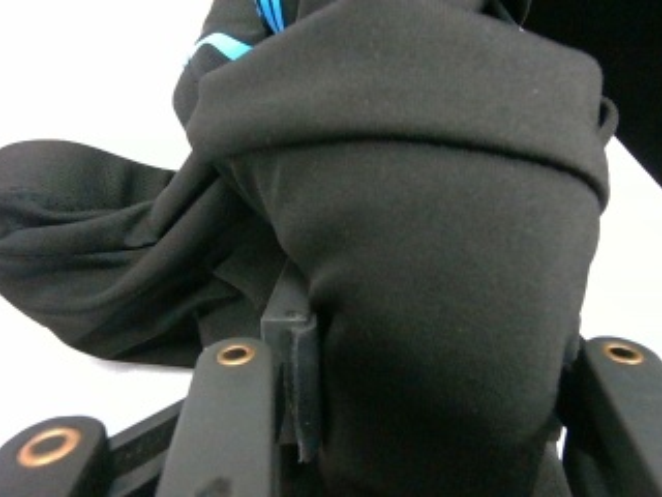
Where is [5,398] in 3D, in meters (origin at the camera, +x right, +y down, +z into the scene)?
(-0.098, 0.045, 0.141)

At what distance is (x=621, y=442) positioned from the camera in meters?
0.054

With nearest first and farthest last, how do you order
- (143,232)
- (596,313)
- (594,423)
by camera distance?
(594,423) → (143,232) → (596,313)

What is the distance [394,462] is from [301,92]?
2.45 inches

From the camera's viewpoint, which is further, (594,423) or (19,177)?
(19,177)

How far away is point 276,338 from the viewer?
0.075 m

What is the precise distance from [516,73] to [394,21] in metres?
0.020

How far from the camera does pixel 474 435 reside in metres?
0.066

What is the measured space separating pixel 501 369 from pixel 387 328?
1.8cm

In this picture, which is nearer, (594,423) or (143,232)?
(594,423)

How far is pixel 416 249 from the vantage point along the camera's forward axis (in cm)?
6.7

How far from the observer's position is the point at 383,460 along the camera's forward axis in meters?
0.074

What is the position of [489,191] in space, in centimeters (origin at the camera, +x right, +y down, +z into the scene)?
(2.3, -0.8, 6.4)

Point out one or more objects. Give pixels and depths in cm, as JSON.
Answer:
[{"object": "cloth", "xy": [412, 257], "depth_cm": 6.7}]

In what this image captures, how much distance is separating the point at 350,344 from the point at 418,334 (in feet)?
0.038

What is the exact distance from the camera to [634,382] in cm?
6.2

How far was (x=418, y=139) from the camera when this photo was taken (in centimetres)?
6.7

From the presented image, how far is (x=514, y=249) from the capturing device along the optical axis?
6.4 cm
